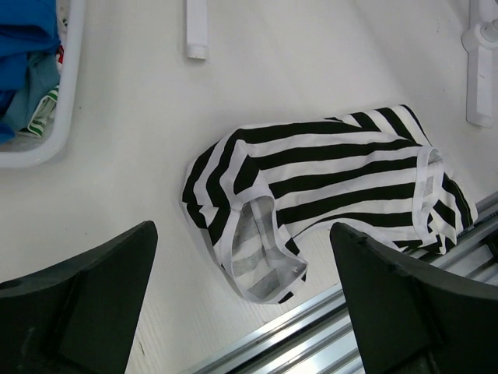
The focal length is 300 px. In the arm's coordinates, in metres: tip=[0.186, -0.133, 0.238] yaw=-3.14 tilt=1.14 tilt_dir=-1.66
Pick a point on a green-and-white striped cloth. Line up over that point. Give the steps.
Green-and-white striped cloth: at (43, 113)
Spot straight below the gripper: (210, 254)
Error right in the picture ≈ -0.199 m
Error up in the picture ≈ 0.151 m
Picture right, in the arm's axes = (cos(yaw), sin(yaw)) = (cos(-3.14), sin(-3.14)) = (-1.000, -0.002)
Picture up, in the arm's axes = (-sin(yaw), cos(yaw)) = (0.002, -1.000)
Move = error right × picture right + error up × picture up = -0.199 × (-1.000, -0.002) + 0.151 × (0.002, -1.000) = (0.199, -0.151) m
New position = tip + move = (0.186, -0.133) + (0.199, -0.151) = (0.385, -0.284) m
Length of the move = √(0.199² + (-0.151)²) = 0.250 m
Already lined up (within 0.02 m)? 0.250 ≥ 0.02, so no
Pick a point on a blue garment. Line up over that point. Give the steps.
Blue garment: at (43, 77)
Spot straight below the gripper: (210, 254)
Error right in the picture ≈ -0.189 m
Error up in the picture ≈ 0.175 m
Picture right, in the arm's axes = (cos(yaw), sin(yaw)) = (cos(-3.14), sin(-3.14)) = (-1.000, -0.002)
Picture up, in the arm's axes = (-sin(yaw), cos(yaw)) = (0.002, -1.000)
Move = error right × picture right + error up × picture up = -0.189 × (-1.000, -0.002) + 0.175 × (0.002, -1.000) = (0.189, -0.175) m
New position = tip + move = (0.186, -0.133) + (0.189, -0.175) = (0.375, -0.308) m
Length of the move = √(0.189² + (-0.175)²) = 0.258 m
Already lined up (within 0.02 m)? 0.258 ≥ 0.02, so no
